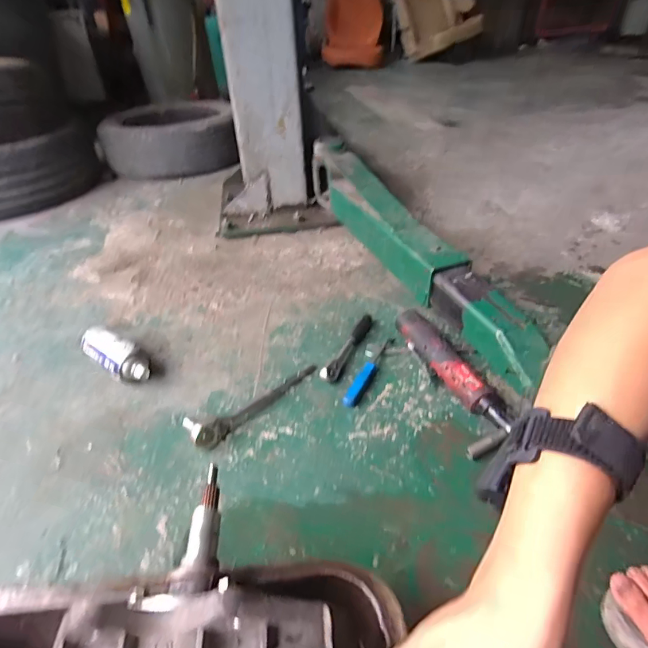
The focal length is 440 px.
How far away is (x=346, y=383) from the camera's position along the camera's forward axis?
2.492 ft

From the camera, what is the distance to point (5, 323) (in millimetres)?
941

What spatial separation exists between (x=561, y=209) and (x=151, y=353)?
3.987 ft

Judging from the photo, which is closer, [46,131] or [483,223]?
[483,223]

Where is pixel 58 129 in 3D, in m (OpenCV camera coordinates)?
(-0.899, -0.659, 1.492)

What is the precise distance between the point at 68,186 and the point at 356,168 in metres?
1.060

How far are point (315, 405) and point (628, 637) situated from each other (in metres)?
0.464

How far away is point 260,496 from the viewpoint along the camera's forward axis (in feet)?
1.967

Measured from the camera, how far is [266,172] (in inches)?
48.73

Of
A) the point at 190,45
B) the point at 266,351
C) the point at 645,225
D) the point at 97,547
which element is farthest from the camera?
the point at 190,45

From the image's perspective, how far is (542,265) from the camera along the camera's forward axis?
1027 millimetres

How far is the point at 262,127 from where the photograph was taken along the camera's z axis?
116.4cm

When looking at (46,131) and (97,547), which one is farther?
(46,131)

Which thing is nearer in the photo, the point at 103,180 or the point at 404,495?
the point at 404,495

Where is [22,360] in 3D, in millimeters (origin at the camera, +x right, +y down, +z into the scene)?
(-587, 72, 858)

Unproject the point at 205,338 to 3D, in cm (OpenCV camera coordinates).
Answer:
(-23.5, 2.9, 87.4)

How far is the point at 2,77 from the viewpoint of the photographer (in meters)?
1.304

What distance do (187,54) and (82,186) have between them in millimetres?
976

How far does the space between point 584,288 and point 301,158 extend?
2.580 ft

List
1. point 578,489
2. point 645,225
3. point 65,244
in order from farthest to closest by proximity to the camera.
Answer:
1. point 65,244
2. point 645,225
3. point 578,489

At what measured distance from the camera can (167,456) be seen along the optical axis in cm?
65.5

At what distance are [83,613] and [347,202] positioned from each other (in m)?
0.959

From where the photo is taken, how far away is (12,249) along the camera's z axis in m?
1.256
